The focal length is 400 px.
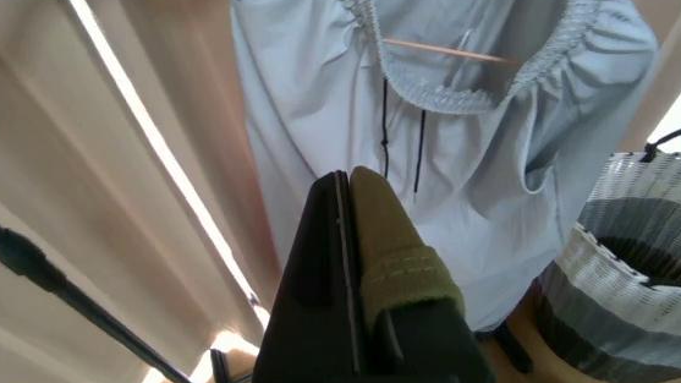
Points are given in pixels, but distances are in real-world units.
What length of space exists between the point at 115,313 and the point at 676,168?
3.979ft

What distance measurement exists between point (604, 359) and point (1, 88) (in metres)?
1.247

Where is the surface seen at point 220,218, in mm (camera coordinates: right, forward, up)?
(-220, 725, -49)

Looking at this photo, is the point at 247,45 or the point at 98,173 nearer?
the point at 247,45

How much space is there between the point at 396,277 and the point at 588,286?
2.968 ft

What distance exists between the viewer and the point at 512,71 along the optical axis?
0.382 meters

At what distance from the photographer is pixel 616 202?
3.327 ft

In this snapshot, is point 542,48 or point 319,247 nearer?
point 319,247

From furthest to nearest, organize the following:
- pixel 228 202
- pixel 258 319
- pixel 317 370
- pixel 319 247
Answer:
pixel 258 319 → pixel 228 202 → pixel 319 247 → pixel 317 370

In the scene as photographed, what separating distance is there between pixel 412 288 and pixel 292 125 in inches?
18.64

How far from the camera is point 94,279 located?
699 mm

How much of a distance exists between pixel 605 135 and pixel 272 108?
1.244 feet

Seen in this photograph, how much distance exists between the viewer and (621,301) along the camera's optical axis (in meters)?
0.785

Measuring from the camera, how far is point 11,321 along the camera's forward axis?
687mm

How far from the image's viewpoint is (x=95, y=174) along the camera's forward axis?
2.088ft

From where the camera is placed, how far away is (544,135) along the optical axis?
42.6 cm

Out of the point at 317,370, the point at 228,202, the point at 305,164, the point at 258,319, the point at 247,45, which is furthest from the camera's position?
the point at 258,319

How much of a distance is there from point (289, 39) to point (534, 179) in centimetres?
30.8

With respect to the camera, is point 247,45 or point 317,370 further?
point 247,45

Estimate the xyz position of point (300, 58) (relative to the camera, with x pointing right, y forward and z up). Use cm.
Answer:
(-4.7, 45.9, 15.0)

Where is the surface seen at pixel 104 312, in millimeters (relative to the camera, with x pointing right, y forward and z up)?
(-327, 533, -167)

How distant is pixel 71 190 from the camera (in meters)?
0.606

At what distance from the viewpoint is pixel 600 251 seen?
76.2cm
